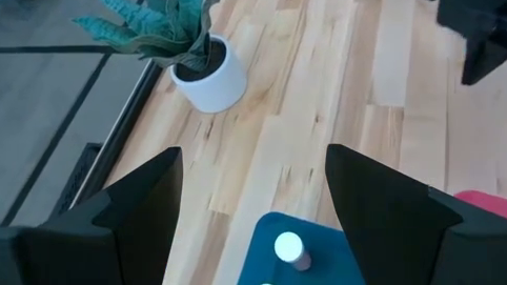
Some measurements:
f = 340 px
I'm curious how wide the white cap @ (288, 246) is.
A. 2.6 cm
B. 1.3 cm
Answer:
A
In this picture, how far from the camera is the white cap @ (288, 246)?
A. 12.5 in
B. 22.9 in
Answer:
A
